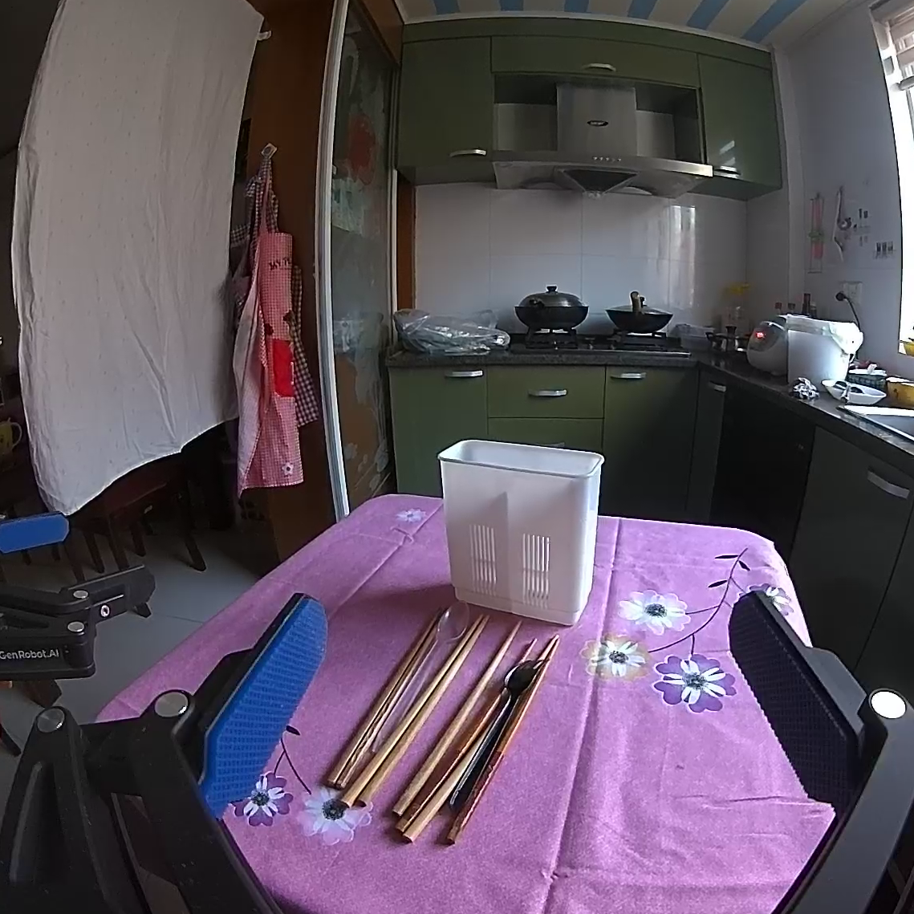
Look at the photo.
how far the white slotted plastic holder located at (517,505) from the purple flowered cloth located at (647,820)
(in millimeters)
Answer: About 276 mm.
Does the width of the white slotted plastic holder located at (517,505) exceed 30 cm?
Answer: Nope.
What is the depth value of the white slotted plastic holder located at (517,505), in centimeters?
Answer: About 42.8 cm.
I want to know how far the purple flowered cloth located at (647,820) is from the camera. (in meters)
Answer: About 0.249 m.
